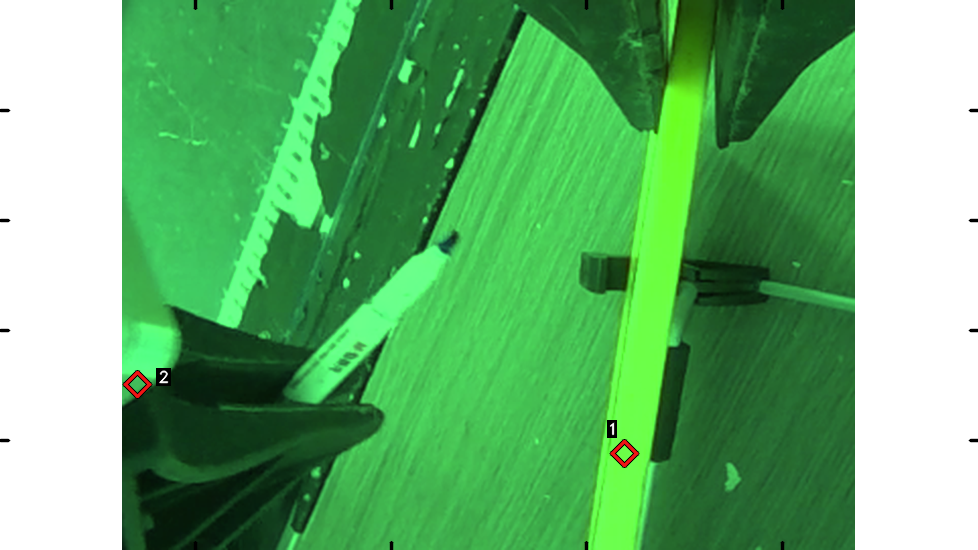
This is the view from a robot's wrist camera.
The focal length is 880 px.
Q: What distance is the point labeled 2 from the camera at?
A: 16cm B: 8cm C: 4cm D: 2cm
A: A
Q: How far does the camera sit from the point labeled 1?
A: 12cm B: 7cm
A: A
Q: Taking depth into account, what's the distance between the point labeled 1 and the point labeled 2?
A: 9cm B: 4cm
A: A
